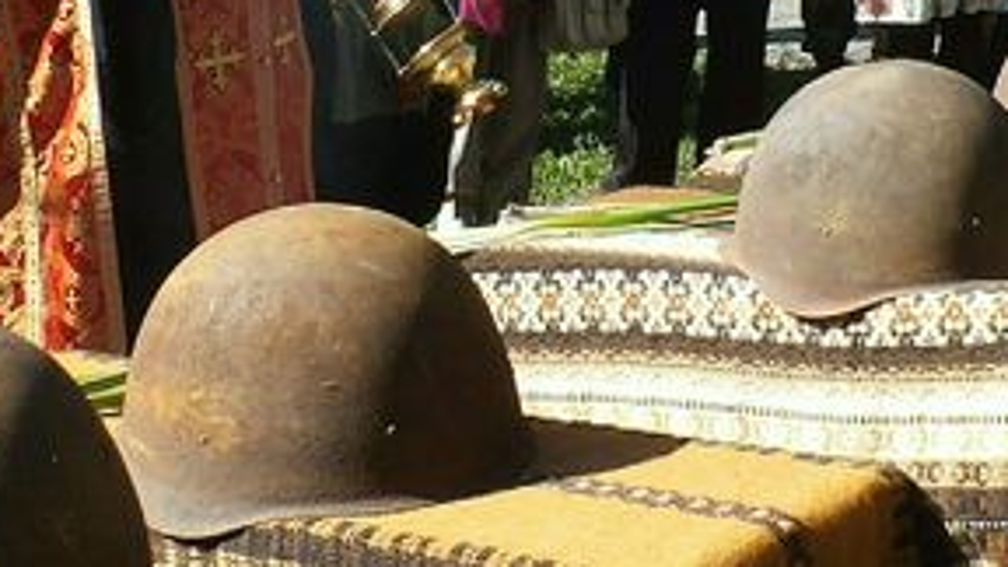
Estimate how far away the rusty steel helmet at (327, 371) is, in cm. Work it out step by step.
Edges: (116, 430), (532, 430)
Real size ≈ 36.2 cm
Size in pixels = 532 − 116 = 416 px
Focal length ≈ 2690 px
Depth = focal length × real size / size in pixels = 2690 × 36.2 / 416 = 234.1 cm
